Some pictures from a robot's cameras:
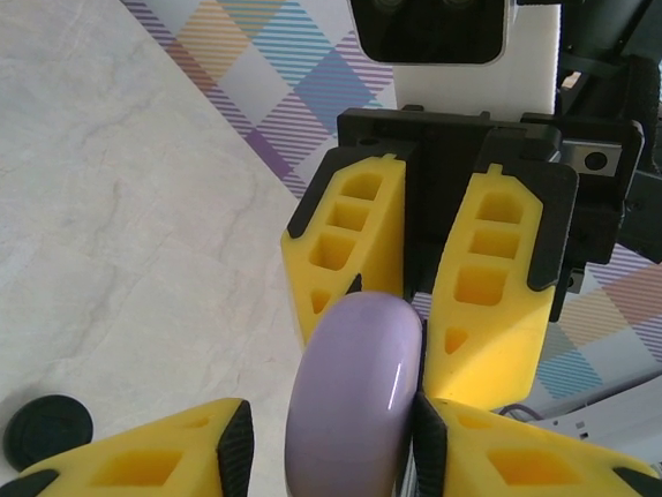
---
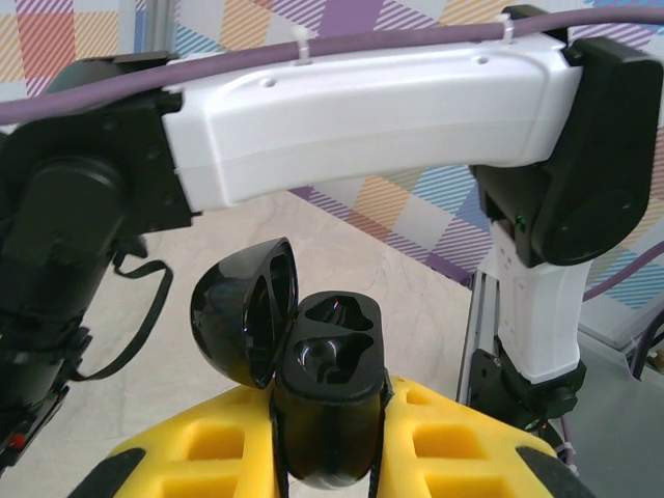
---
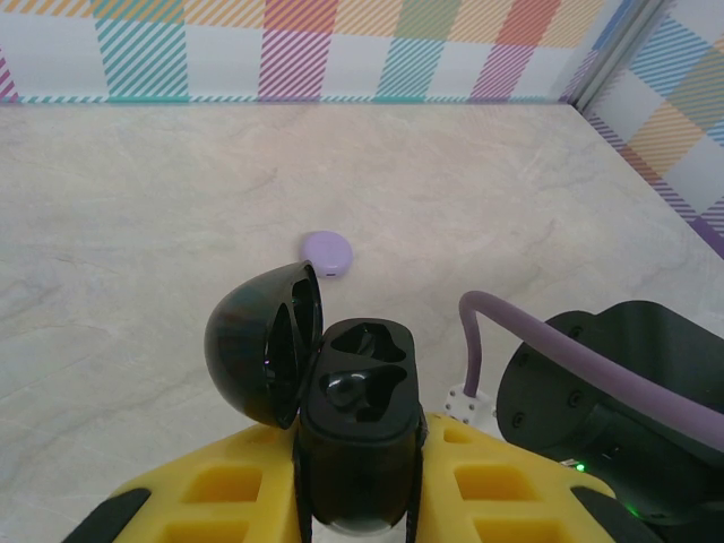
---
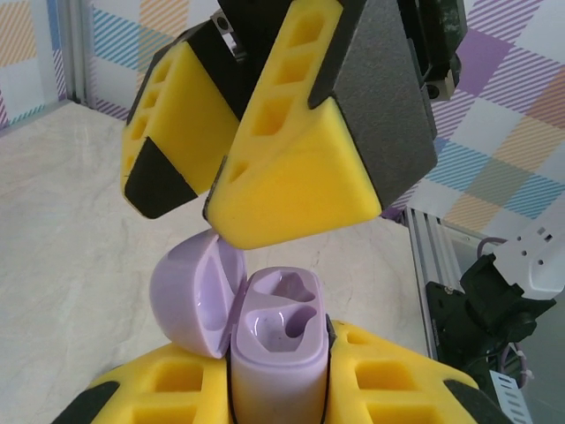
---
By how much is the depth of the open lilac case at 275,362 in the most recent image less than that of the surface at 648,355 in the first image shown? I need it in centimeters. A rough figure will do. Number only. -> 66
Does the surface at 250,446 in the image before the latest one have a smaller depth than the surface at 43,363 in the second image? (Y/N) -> Y
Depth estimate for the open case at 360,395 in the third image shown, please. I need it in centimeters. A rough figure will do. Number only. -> 8
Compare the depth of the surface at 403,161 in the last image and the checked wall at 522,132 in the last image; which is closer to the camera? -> surface at 403,161 in the last image
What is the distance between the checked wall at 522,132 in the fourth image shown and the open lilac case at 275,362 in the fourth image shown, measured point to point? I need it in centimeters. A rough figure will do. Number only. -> 72
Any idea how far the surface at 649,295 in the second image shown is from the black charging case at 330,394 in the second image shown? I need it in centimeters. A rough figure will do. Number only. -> 82
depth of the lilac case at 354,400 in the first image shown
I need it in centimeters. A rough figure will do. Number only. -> 8
